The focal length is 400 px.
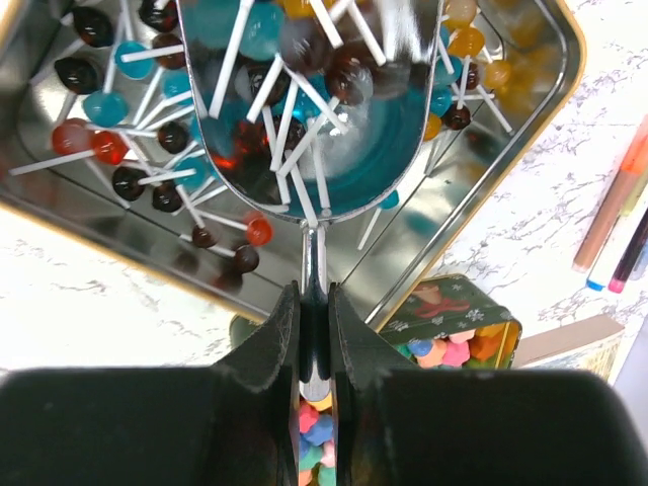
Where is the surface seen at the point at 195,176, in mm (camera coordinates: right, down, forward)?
(-59, -31, 183)

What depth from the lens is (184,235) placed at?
20.3 cm

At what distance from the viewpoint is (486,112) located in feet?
0.699

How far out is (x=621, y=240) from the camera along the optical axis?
0.298 meters

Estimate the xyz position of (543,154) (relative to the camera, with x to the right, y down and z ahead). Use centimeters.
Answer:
(14.4, -5.9, 25.6)

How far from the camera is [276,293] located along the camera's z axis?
221mm

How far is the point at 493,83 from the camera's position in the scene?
205mm

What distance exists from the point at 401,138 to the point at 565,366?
0.969 feet

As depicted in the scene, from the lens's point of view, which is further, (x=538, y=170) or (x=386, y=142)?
(x=538, y=170)

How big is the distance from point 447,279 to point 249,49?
20.6 centimetres

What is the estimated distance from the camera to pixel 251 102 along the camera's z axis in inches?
4.64

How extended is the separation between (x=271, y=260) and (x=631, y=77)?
25.5 centimetres

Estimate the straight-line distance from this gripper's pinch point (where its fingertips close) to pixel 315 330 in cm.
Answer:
2.7

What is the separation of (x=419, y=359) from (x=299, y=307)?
183 millimetres

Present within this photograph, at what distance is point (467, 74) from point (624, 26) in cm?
12.1

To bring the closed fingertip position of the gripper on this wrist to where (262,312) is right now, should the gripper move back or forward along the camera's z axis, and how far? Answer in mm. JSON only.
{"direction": "forward", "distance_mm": 32}

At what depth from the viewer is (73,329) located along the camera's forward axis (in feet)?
0.697

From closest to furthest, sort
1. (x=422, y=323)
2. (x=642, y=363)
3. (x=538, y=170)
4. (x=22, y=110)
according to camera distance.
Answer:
(x=22, y=110), (x=422, y=323), (x=538, y=170), (x=642, y=363)

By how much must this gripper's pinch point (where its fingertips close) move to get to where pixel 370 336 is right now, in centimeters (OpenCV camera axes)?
(1.4, 0.2, -5.2)

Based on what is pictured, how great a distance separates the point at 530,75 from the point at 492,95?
0.020 m

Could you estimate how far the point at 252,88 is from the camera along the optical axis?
11.7 centimetres

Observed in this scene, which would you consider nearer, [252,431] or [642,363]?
[252,431]

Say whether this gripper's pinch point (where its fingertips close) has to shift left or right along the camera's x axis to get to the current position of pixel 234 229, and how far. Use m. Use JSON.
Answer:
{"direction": "left", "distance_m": 0.044}

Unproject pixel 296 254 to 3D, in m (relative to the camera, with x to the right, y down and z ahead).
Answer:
(-0.015, 0.006, 0.231)

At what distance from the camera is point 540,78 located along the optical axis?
190 millimetres

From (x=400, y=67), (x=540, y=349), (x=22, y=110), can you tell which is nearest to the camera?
(x=400, y=67)

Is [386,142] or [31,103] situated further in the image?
[31,103]
